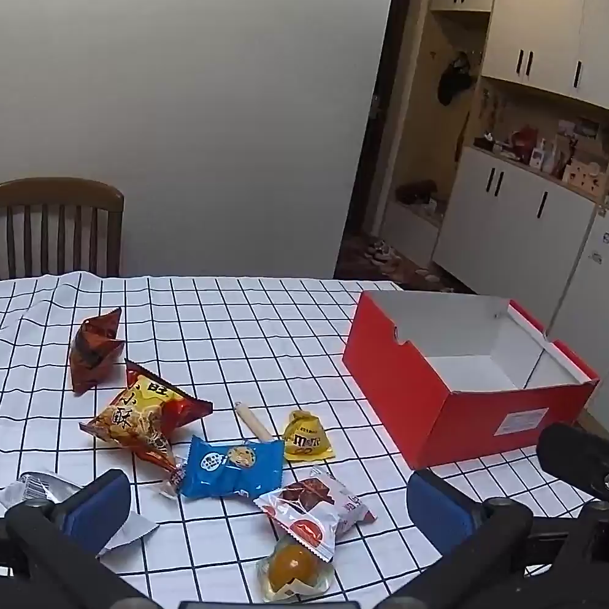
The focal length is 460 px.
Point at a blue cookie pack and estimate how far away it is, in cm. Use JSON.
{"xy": [248, 469], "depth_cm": 39.8}
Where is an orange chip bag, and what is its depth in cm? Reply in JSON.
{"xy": [149, 408], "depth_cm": 40.2}
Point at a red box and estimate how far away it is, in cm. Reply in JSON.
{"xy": [459, 375], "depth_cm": 63.8}
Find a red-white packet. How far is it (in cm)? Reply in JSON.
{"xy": [316, 508], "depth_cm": 36.1}
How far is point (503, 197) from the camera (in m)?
2.15
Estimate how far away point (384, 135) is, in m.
2.96
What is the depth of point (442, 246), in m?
2.68
